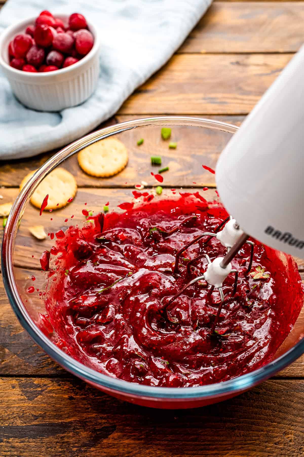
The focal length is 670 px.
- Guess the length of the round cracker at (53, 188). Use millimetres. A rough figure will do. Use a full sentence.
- The span of the round cracker at (53, 188) along its longest direction is 46mm.
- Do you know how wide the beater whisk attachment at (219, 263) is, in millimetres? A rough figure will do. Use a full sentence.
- A gripper closing on the beater whisk attachment at (219, 263) needs an opening of about 48mm.
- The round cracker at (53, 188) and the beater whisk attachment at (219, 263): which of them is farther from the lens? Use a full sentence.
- Checking the round cracker at (53, 188) against the beater whisk attachment at (219, 263), the farther from the camera turns out to be the round cracker.
